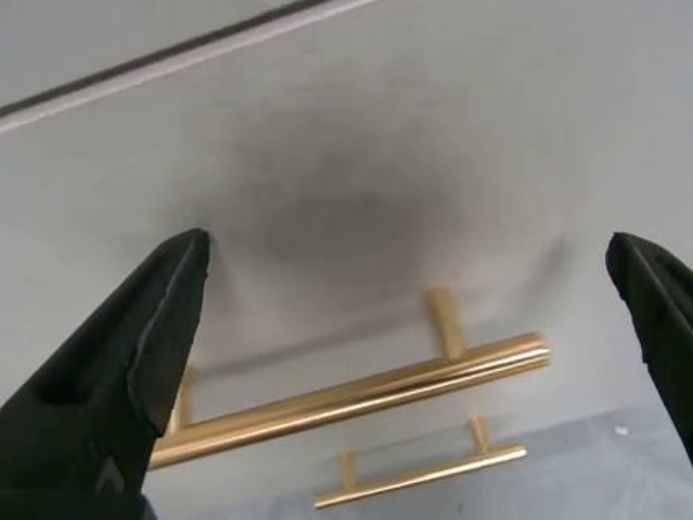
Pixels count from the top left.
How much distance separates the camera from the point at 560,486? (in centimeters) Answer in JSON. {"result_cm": 51.6}
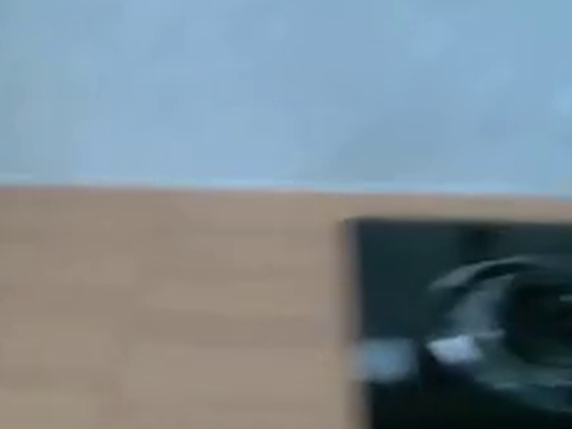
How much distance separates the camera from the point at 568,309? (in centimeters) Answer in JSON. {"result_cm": 71.5}
